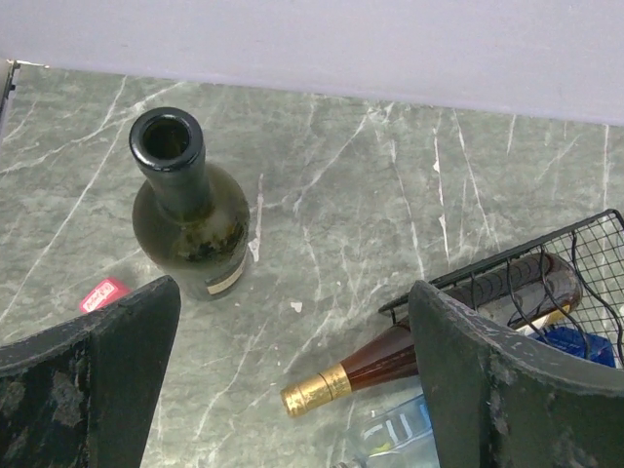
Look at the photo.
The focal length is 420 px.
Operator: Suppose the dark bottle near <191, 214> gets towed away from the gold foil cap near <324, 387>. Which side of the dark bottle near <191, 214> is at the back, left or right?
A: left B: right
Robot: B: right
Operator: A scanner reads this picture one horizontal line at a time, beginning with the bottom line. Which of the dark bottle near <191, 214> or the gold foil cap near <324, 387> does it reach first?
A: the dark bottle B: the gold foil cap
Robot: B: the gold foil cap
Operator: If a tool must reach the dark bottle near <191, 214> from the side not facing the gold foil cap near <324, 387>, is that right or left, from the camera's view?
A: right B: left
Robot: B: left
